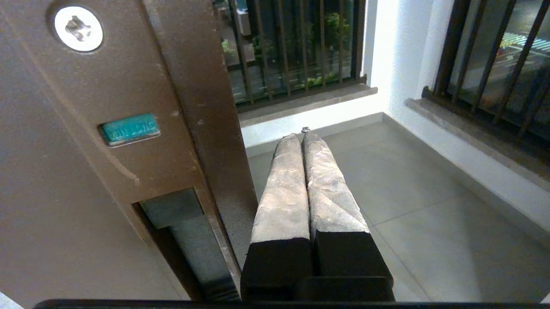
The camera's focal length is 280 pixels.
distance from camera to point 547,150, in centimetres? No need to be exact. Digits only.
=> 120
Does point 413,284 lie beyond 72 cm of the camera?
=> yes
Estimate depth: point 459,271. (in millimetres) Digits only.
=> 1126
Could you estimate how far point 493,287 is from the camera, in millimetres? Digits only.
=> 1069
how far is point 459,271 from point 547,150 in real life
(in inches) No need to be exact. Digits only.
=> 26
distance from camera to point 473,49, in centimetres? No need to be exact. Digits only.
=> 144
